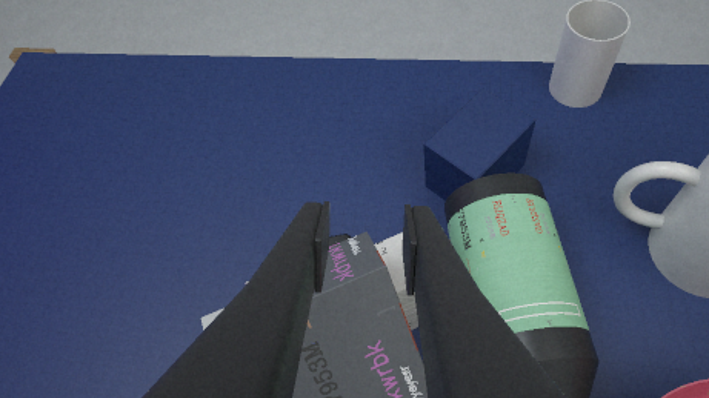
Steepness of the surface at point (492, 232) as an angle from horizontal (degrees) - 20°
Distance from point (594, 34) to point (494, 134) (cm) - 14.2 cm
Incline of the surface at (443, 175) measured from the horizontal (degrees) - 90°
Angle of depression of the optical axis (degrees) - 60°
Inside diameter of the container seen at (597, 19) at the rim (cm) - 4.2 cm
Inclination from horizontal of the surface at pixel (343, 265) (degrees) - 39°
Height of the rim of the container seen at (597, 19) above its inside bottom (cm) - 7.1 cm
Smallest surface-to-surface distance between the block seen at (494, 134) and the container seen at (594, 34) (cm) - 7.0 cm
